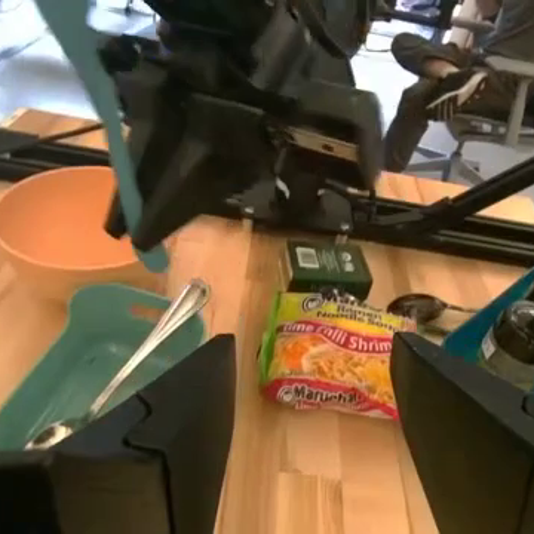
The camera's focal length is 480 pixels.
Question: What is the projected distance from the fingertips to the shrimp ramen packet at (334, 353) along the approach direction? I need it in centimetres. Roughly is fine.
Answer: About 23 cm along the axis.

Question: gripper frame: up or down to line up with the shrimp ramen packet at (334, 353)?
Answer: Move the gripper down.

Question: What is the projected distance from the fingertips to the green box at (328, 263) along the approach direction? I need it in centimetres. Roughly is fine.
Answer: About 35 cm along the axis.

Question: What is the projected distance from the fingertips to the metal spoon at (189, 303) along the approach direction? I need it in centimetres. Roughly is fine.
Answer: About 22 cm along the axis.

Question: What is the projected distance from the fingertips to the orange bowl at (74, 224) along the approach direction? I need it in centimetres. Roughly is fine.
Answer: About 34 cm along the axis.

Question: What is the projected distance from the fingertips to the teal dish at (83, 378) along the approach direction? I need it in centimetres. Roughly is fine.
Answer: About 21 cm along the axis.

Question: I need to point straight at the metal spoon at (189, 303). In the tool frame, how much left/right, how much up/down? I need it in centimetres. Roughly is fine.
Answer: Move 7 cm to the left and 8 cm down.

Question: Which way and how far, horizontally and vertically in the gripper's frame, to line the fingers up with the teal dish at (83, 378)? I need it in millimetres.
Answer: Aligning the claw with the teal dish at (83, 378) in the gripper's frame takes 154 mm to the left and 140 mm down.

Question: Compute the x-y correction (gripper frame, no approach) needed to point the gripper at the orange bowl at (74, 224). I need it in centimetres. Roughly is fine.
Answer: The sideways and vertical offset from the gripper's axis to the orange bowl at (74, 224) is 20 cm to the left and 6 cm down.

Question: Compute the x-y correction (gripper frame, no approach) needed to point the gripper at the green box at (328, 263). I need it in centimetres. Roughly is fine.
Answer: The in-plane displacement from the gripper axis to the green box at (328, 263) amounts to 4 cm to the right and 10 cm down.

